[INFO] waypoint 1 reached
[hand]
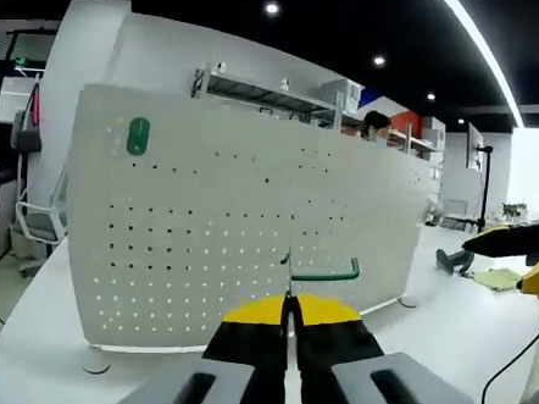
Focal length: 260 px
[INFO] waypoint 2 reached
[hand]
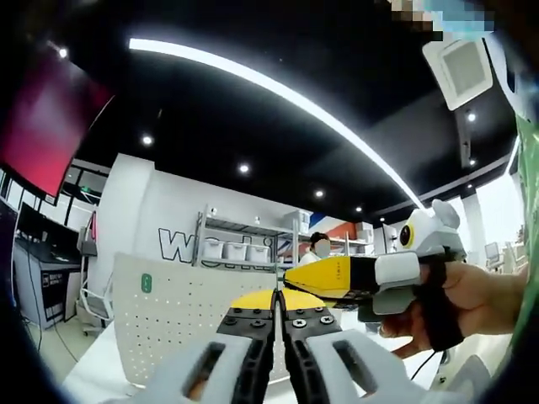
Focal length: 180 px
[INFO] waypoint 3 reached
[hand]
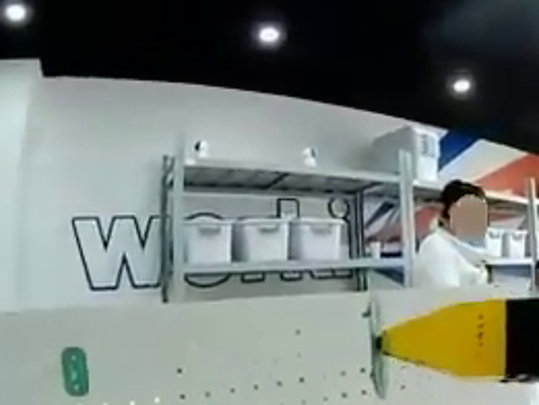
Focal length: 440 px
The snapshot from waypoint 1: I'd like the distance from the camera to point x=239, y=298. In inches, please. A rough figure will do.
approx. 15 in
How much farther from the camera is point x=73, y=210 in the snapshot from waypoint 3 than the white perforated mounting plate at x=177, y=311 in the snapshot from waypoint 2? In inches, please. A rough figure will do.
91 in
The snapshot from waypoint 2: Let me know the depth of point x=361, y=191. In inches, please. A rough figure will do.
approx. 154 in
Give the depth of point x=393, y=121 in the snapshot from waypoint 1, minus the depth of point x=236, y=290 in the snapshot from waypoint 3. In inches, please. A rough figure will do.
45 in
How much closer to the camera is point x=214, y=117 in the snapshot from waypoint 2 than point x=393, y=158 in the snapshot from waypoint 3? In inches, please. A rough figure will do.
35 in
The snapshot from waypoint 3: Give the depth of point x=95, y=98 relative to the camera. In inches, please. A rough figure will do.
approx. 110 in
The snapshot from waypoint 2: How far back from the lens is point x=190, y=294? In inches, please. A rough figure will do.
approx. 13 in
